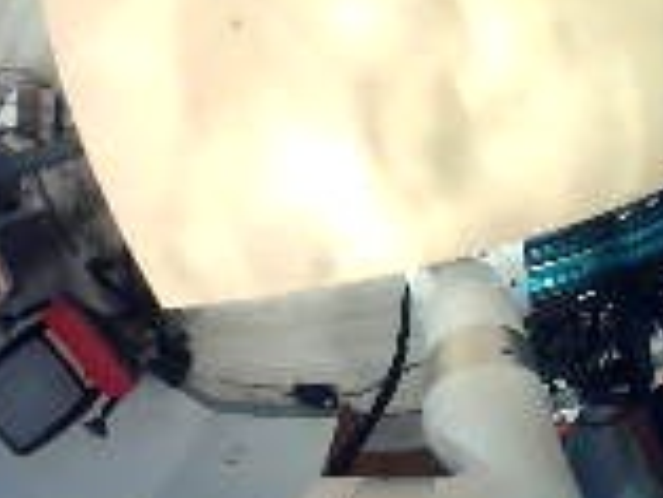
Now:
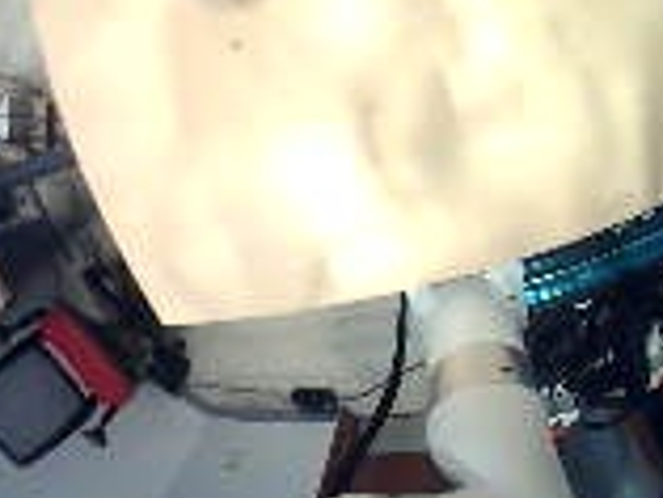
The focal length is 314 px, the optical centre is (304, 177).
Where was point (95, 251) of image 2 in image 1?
[99, 242]
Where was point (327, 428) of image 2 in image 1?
[327, 424]
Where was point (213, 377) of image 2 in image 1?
[215, 372]
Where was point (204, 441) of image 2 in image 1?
[205, 435]
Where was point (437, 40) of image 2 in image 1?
[435, 17]
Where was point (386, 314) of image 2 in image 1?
[387, 309]
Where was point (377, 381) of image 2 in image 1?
[377, 378]
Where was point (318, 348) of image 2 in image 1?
[320, 344]
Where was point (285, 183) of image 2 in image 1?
[284, 161]
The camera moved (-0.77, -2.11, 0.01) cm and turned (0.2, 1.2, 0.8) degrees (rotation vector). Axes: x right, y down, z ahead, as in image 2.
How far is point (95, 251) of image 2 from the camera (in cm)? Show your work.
Same point in image 1: (99, 242)
Lens distortion: too large to triangulate
Estimated depth ≈ 149.2 cm
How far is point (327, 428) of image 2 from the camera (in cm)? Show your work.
Same point in image 1: (327, 424)
Lens distortion: too large to triangulate
Estimated depth ≈ 133.2 cm
